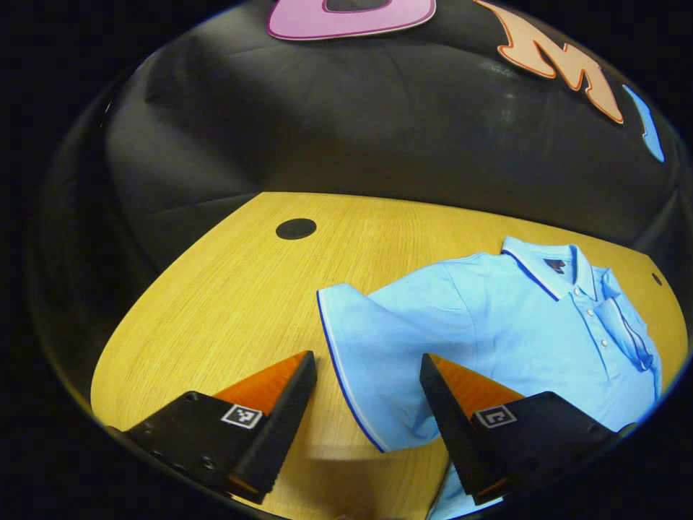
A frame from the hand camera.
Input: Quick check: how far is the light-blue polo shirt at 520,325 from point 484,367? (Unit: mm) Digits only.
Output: 62
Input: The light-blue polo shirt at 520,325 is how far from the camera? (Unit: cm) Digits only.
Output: 15.0
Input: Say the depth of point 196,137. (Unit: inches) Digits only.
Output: 11.9
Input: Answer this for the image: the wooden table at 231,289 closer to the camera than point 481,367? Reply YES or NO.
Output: NO
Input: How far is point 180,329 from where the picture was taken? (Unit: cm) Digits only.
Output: 15.2
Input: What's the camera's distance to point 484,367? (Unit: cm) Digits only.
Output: 12.4
